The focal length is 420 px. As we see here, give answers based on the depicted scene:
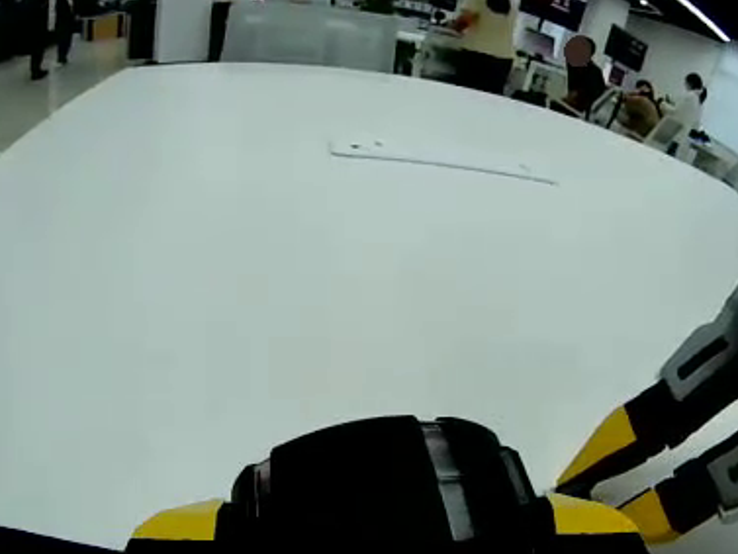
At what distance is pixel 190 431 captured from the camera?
0.540 feet

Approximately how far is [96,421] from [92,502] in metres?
0.04

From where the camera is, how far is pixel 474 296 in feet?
0.91

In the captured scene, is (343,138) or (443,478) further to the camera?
(343,138)

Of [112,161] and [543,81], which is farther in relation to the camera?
[543,81]

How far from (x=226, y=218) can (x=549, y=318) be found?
249 millimetres

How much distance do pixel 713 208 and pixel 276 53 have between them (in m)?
1.14

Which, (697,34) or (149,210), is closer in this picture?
(149,210)

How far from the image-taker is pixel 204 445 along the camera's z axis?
16.1cm

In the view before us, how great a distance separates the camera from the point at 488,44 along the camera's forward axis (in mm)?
2575

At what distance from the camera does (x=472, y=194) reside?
0.41 meters

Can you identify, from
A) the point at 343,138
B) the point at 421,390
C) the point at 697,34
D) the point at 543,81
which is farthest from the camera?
the point at 697,34

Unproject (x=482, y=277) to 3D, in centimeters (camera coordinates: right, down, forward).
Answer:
(8.3, 0.0, 29.6)

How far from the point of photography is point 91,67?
379.4 centimetres

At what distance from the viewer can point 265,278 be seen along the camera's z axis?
10.04 inches

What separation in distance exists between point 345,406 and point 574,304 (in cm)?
19.9

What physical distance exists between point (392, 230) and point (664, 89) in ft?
23.69

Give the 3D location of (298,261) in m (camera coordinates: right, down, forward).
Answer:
(-0.047, -0.011, 0.275)

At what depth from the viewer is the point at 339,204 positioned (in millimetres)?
346

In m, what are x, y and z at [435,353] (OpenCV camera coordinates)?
(0.037, 0.043, 0.227)

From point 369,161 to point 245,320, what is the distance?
0.27 m

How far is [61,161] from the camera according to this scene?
1.161ft

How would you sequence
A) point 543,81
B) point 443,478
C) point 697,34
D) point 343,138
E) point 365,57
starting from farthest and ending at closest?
point 697,34 → point 543,81 → point 365,57 → point 343,138 → point 443,478
